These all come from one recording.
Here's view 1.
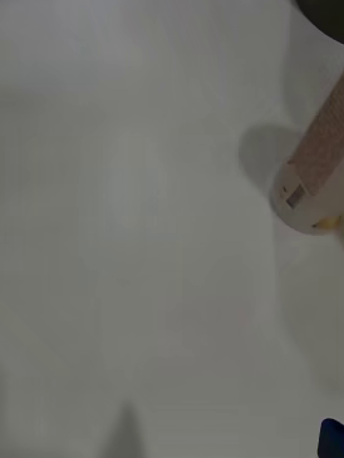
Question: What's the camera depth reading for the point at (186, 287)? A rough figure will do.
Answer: 14 inches or so.

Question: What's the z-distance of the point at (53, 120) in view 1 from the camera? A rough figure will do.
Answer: About 16 inches from the camera.

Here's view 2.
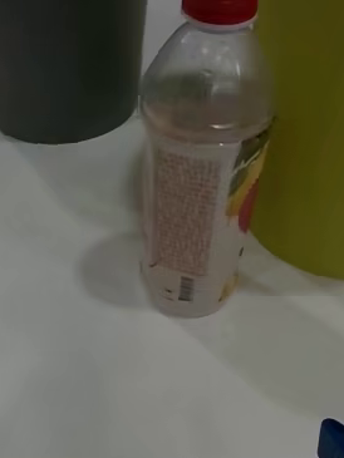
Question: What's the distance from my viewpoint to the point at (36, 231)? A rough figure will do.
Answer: Roughly 15 inches.

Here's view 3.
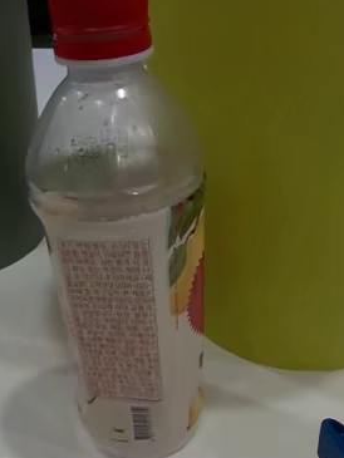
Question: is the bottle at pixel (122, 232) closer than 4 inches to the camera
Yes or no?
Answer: No.

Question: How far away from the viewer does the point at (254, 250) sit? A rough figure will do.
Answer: About 10 inches from the camera.

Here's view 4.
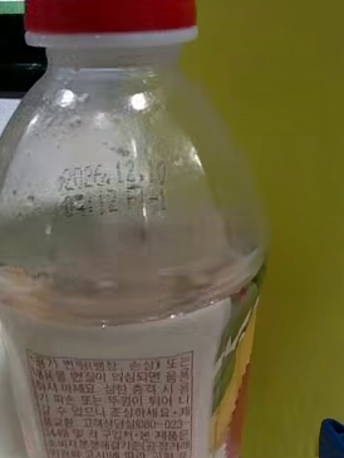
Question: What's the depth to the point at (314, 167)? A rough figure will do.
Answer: Close to 6 inches.

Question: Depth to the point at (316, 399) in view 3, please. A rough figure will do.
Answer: It's about 11 inches away.

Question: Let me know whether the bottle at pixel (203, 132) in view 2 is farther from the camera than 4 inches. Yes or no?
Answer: Yes.

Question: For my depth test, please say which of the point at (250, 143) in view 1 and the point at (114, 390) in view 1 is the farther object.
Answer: That's the point at (250, 143) in view 1.

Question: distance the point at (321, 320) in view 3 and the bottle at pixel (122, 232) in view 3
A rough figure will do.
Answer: roughly 6 inches

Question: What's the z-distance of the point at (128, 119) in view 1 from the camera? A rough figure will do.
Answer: 17 inches from the camera.

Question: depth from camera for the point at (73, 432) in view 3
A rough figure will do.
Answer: 10 inches.

